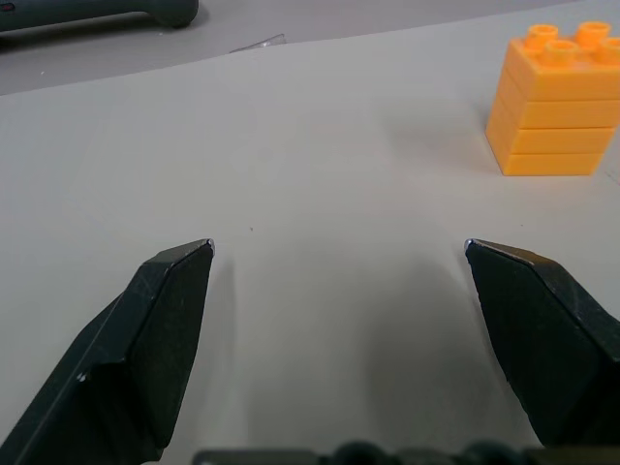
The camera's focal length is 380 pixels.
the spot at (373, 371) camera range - 9.4 centimetres
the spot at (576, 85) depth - 11.6 centimetres
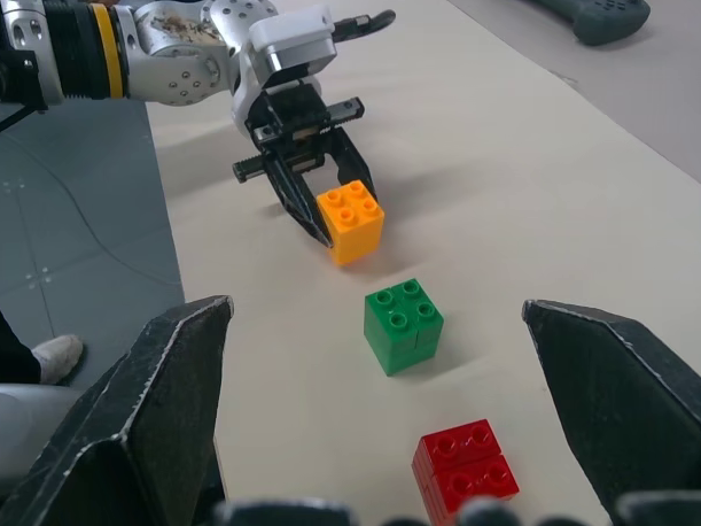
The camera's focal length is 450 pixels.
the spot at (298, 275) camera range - 29.4 centimetres
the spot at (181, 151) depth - 38.8 centimetres
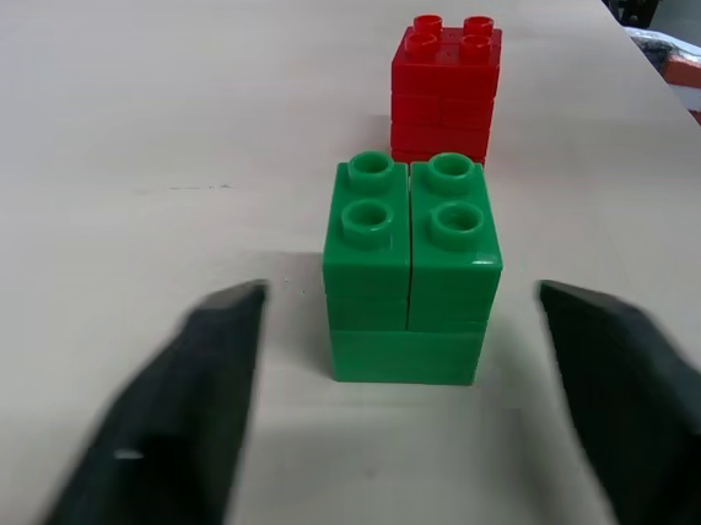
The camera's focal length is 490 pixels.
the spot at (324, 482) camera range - 8.8 centimetres
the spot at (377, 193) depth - 9.5 centimetres
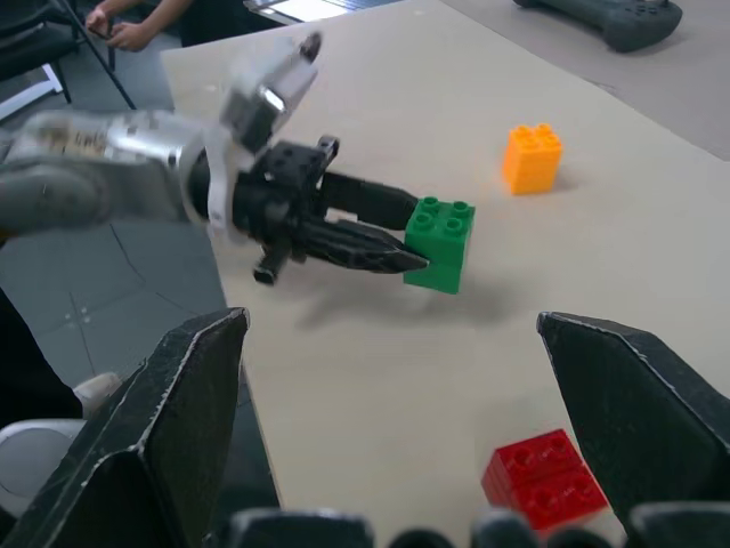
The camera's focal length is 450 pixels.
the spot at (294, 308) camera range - 27.9 centimetres
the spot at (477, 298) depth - 27.1 centimetres
